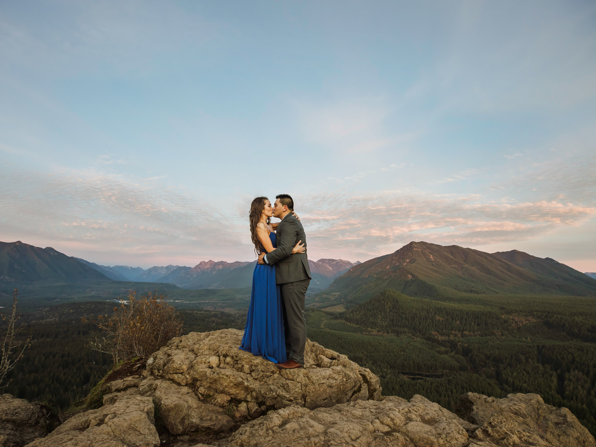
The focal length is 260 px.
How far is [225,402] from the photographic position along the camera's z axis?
5.57m

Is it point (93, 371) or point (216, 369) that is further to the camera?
point (93, 371)

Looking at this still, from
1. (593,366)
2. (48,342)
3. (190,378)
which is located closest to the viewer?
(190,378)

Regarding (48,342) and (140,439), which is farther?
(48,342)

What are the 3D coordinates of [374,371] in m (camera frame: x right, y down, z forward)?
(15.75, 32.16, 57.07)

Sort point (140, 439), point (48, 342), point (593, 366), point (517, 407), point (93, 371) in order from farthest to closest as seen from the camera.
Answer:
point (593, 366), point (48, 342), point (93, 371), point (517, 407), point (140, 439)

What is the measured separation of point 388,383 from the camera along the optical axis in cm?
4850

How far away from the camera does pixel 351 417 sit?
484 cm

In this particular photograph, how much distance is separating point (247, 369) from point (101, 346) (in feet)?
29.4

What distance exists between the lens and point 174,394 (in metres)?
5.47

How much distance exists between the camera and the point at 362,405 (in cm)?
556

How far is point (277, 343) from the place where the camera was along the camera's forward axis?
657 centimetres

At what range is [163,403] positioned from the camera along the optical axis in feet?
16.2

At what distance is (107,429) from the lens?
11.5 feet

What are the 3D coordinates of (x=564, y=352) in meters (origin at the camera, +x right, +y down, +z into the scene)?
(63.69, 31.84, 68.04)

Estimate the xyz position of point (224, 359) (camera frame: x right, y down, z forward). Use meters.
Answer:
(-1.90, 3.51, 6.46)

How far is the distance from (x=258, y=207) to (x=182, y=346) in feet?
15.1

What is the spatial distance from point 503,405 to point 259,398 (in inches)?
288

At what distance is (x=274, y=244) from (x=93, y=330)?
260ft

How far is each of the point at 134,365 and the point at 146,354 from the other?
10.8ft

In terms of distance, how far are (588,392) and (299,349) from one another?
229 ft

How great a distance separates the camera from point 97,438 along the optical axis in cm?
327

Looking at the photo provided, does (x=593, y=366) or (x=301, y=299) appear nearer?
(x=301, y=299)
